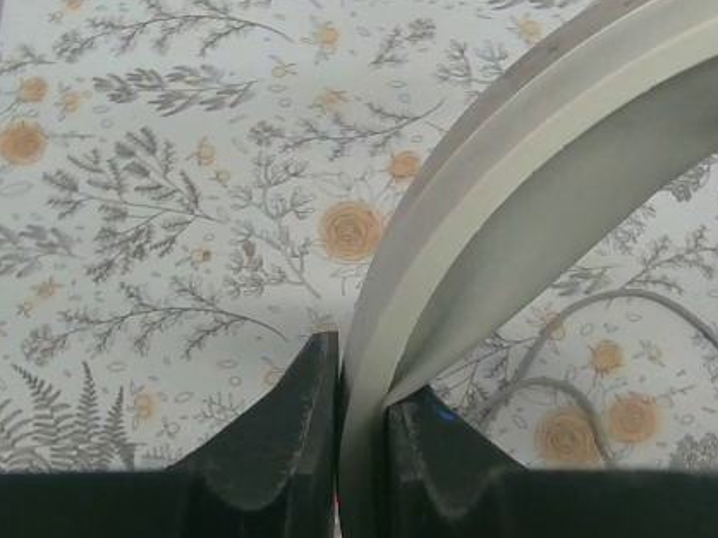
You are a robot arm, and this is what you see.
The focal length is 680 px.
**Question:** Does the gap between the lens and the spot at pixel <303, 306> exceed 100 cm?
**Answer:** No.

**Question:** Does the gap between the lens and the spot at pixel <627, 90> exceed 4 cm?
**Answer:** Yes.

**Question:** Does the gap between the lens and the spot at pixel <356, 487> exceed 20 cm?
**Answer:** No.

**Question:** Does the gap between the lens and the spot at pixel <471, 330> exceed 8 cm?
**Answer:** Yes.

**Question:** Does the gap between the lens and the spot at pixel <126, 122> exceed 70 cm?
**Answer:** No.

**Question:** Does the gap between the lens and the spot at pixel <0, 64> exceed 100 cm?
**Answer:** No.

